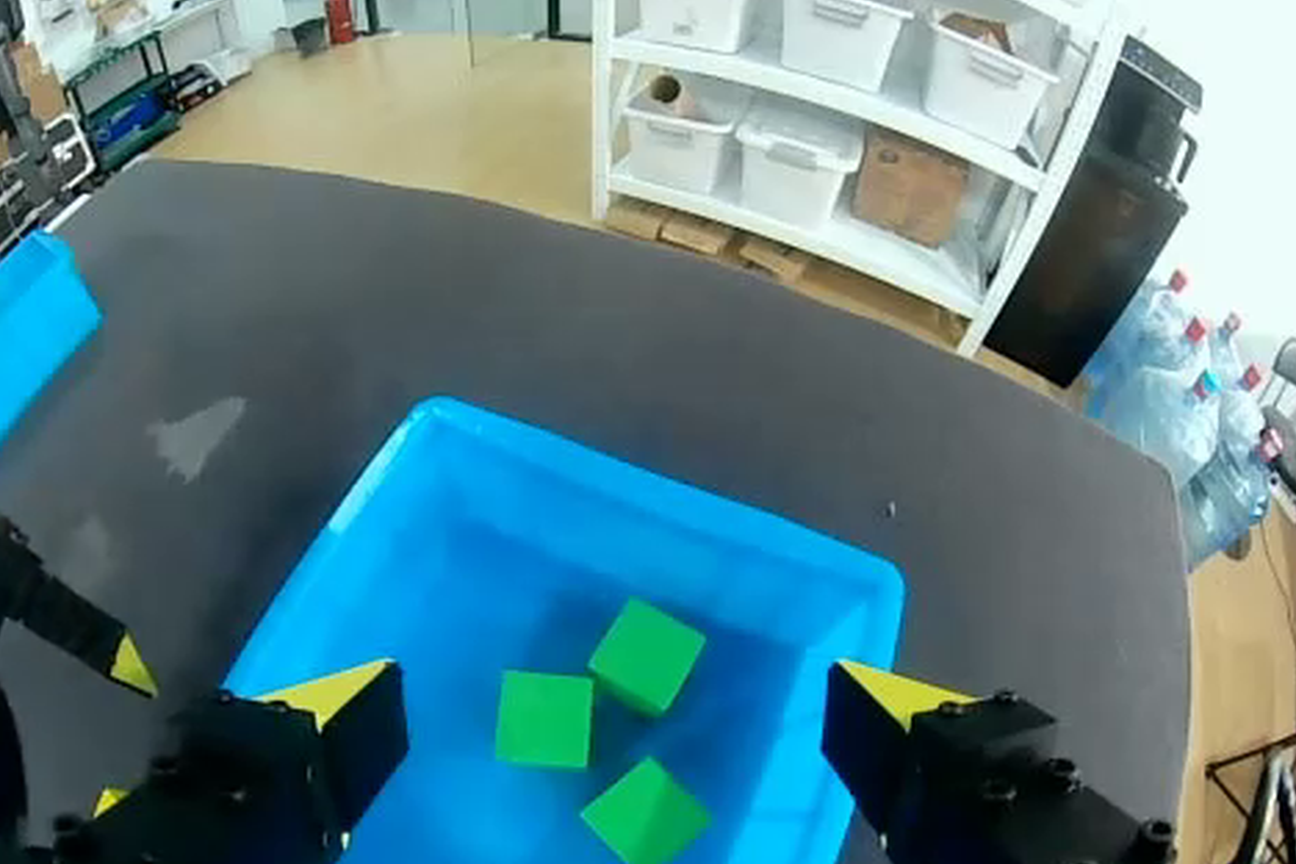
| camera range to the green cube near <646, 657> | 7.2 in |
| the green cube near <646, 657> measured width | 1.1 in |
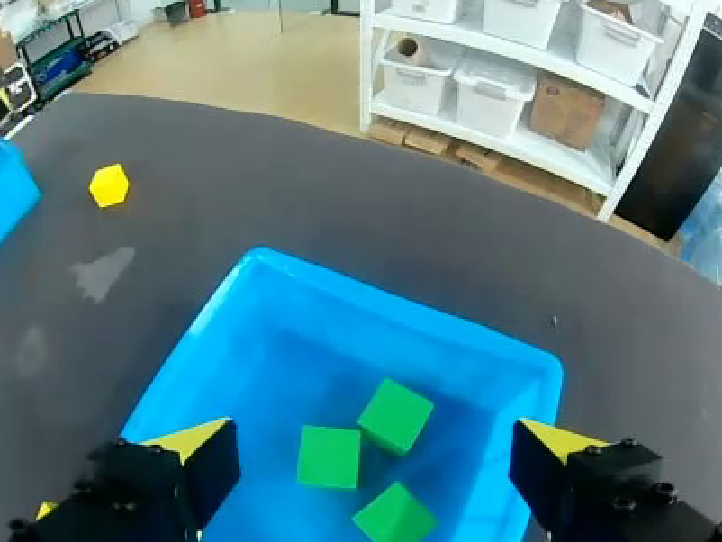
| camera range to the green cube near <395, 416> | 7.2 in |
